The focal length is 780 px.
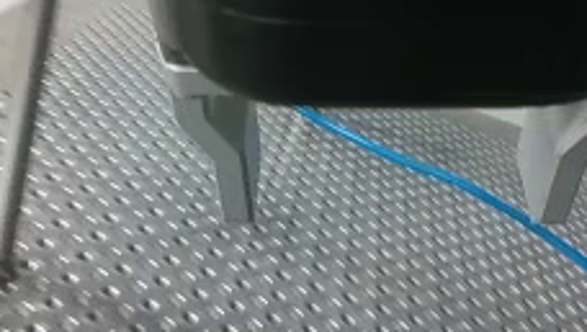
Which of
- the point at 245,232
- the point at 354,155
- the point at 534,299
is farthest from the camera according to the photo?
the point at 354,155

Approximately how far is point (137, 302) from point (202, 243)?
69 mm

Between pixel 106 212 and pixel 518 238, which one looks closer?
pixel 106 212

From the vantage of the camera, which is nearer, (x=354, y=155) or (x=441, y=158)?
(x=354, y=155)

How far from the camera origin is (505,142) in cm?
75.2

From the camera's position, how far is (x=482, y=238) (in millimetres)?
561

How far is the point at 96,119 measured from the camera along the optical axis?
0.53 m

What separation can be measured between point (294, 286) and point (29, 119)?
17.3cm

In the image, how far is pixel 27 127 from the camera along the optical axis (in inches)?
13.24

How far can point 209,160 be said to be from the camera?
0.53 m

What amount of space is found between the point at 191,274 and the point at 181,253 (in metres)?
0.02

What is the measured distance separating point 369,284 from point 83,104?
0.23 meters

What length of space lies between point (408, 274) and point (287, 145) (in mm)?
155

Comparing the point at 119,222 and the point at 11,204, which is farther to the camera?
the point at 119,222

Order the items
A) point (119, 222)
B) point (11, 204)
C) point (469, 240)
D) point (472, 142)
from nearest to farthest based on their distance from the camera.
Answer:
point (11, 204) < point (119, 222) < point (469, 240) < point (472, 142)

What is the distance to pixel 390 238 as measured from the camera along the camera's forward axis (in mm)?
518

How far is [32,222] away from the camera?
0.41 meters

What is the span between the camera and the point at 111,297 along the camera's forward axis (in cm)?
38.1

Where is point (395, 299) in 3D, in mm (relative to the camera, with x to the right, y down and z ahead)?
(60, 79, 456)

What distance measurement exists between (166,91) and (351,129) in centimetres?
15.6

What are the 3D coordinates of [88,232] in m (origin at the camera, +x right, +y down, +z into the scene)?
(-0.108, 0.035, 0.420)

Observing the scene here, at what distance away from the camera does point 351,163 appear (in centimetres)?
60.0

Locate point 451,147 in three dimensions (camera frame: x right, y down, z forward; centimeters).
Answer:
(14.2, -1.6, 69.6)
